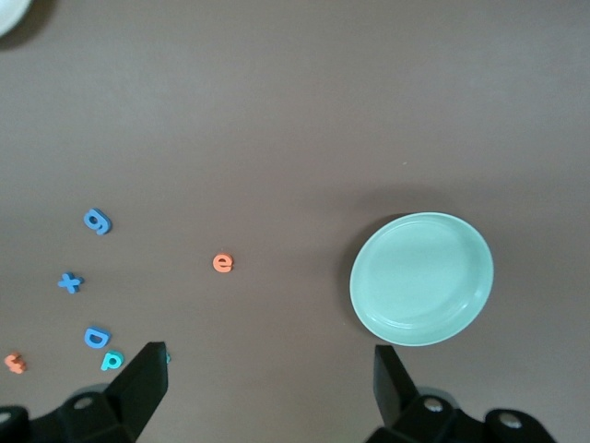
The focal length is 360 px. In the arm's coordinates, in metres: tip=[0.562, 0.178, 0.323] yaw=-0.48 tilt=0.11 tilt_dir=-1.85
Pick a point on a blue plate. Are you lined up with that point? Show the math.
Blue plate: pixel (422, 274)
Going straight down, the gripper lands at: (281, 213)
Gap right in the image ≈ 0.197 m
Gap up in the image ≈ -0.091 m
Image right, in the arm's axes = (cos(yaw), sin(yaw)) = (cos(-0.48), sin(-0.48)) = (0.887, -0.462)
Image up, in the arm's axes = (-sin(yaw), cos(yaw)) = (0.462, 0.887)
Move = gap right × image right + gap up × image up = 0.197 × (0.887, -0.462) + (-0.091) × (0.462, 0.887) = (0.133, -0.172) m
Goal = tip + move = (0.562, 0.178) + (0.133, -0.172) = (0.695, 0.006) m
Distance to move = √(0.133² + (-0.172)²) = 0.217 m
Lined up (within 0.02 m)? 0.217 ≥ 0.02, so no
